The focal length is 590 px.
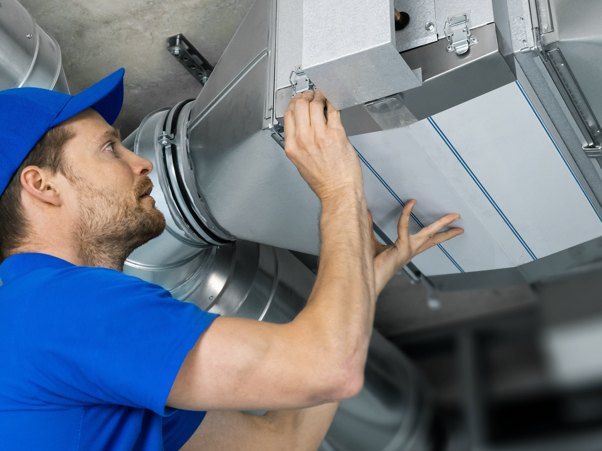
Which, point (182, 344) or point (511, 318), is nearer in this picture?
point (182, 344)

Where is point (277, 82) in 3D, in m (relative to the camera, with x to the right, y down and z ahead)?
(-0.04, -0.24, 1.02)

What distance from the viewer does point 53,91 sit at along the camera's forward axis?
98 centimetres

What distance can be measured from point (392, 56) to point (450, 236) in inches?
19.0

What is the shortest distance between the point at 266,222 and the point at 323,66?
50cm

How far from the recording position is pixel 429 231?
3.62 feet

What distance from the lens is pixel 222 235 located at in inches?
52.2

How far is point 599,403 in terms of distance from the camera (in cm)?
740

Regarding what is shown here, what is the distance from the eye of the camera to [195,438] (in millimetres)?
1015

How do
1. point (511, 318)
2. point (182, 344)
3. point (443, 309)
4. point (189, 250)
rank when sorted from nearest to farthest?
point (182, 344) < point (189, 250) < point (443, 309) < point (511, 318)

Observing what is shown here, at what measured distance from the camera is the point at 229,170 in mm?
1158

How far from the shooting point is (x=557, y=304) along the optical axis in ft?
17.1

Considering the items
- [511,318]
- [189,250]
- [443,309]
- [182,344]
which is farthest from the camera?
[511,318]

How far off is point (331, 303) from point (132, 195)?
0.42 meters

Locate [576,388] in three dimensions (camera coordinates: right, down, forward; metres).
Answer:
(3.62, 2.14, 7.63)

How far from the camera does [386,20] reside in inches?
29.1

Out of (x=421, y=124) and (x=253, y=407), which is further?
(x=421, y=124)

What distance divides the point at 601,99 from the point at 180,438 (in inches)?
34.1

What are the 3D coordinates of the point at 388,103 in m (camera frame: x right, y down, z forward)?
(0.13, -0.18, 0.89)

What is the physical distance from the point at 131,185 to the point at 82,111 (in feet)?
0.54

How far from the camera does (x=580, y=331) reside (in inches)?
218

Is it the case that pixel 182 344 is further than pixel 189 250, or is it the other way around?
pixel 189 250

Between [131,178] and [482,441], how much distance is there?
5546 millimetres
